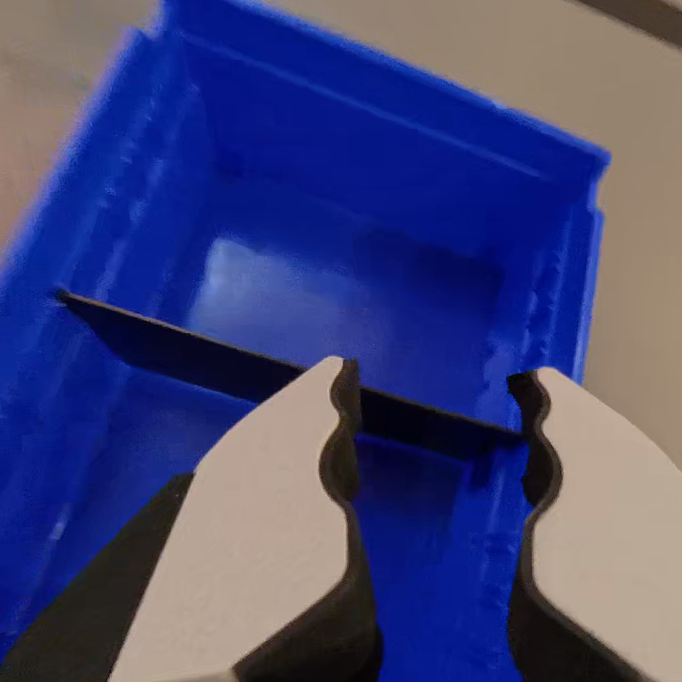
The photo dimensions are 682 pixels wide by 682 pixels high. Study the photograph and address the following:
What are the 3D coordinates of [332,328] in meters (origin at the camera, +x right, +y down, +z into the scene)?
(0.000, -0.004, 0.326)

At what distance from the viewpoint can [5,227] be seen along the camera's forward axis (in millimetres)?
336

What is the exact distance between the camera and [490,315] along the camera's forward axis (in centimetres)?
33.9

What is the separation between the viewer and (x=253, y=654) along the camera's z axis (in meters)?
0.063

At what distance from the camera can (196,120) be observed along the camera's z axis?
0.320 m

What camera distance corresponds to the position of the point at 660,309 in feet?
1.160

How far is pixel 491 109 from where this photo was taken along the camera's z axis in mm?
265

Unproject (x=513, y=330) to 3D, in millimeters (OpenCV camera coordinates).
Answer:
(100, -4, 300)

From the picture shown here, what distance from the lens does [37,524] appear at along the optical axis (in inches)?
10.17

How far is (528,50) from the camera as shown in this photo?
0.426 m

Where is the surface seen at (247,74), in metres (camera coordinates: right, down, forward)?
(-0.038, -0.123, 0.297)

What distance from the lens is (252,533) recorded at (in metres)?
0.081
